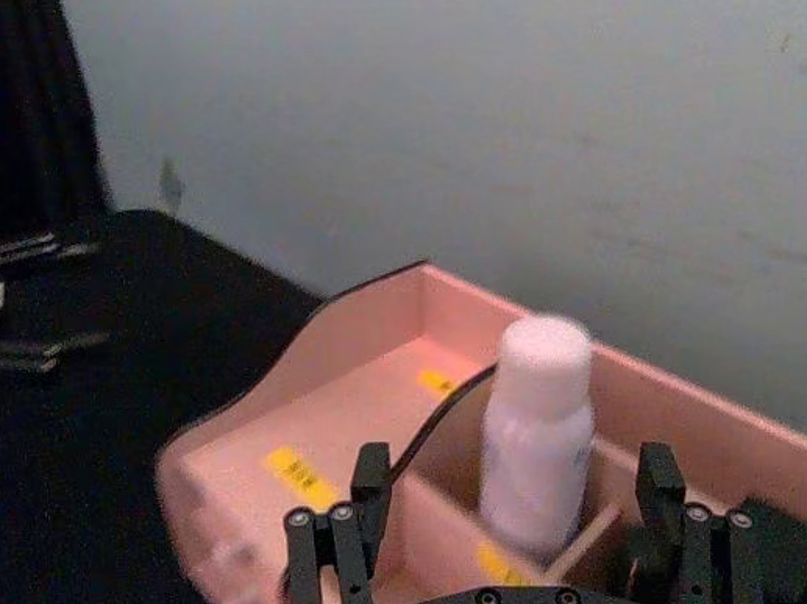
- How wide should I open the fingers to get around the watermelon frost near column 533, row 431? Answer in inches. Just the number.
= 1.8
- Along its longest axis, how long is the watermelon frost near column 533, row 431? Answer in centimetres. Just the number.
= 10.3
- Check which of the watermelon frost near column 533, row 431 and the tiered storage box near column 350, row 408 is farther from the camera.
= tiered storage box
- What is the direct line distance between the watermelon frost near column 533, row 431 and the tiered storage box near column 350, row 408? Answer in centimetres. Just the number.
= 16.0
